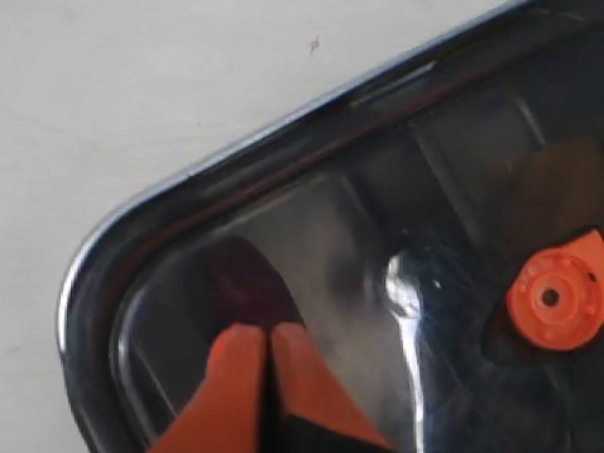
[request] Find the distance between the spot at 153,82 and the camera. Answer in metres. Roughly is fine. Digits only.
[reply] 0.23
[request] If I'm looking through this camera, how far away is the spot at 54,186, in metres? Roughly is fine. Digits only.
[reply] 0.22
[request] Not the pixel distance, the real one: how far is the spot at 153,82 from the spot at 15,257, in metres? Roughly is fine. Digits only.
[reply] 0.08
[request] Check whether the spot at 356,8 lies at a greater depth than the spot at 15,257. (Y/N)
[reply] Y
